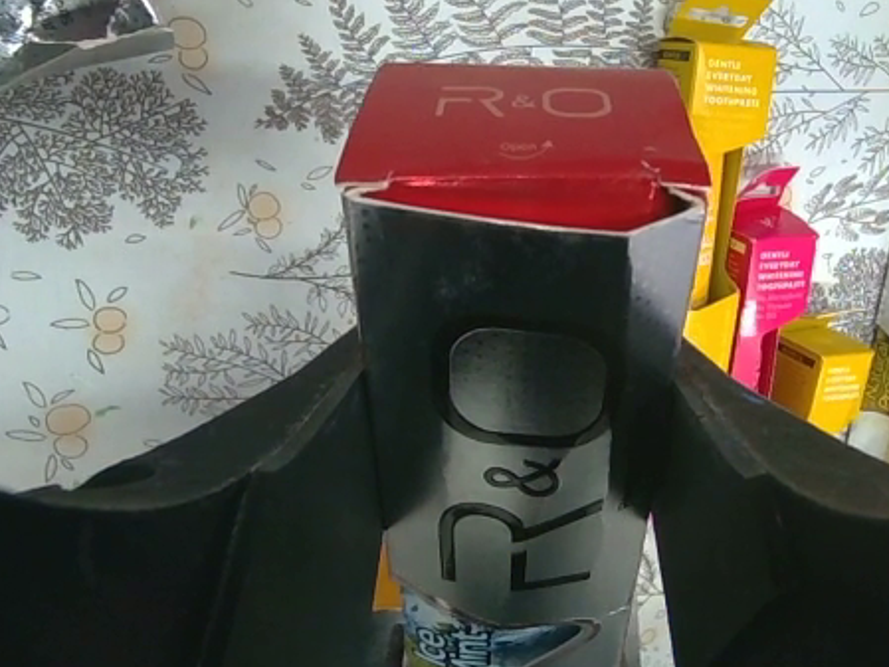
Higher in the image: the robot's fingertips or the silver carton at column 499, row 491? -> the robot's fingertips
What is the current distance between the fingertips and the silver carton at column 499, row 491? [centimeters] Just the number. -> 3.8
